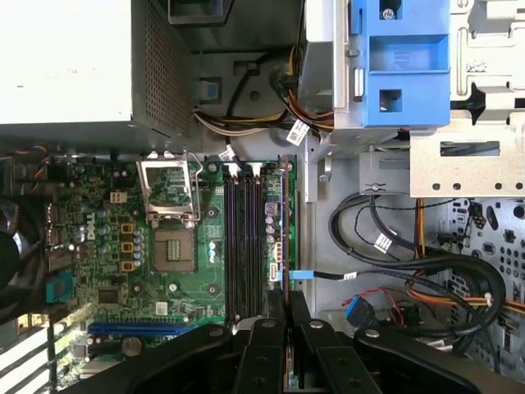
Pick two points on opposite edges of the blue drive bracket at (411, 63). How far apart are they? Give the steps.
Physical size: about 4.2 cm
Opposite edges: (357, 63), (449, 63)
Size in pixels = 449 - 357 = 92 px
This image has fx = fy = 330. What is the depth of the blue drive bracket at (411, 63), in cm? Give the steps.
Distance from the camera = focal length * physical size / size in pixels = 330 * 4.2 / 92 = 15.1 cm
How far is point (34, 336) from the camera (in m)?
0.306
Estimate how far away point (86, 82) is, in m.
0.170
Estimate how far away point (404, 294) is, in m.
0.315
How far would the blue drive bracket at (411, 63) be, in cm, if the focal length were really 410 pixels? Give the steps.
Distance from the camera = focal length * physical size / size in pixels = 410 * 4.2 / 92 = 18.7 cm
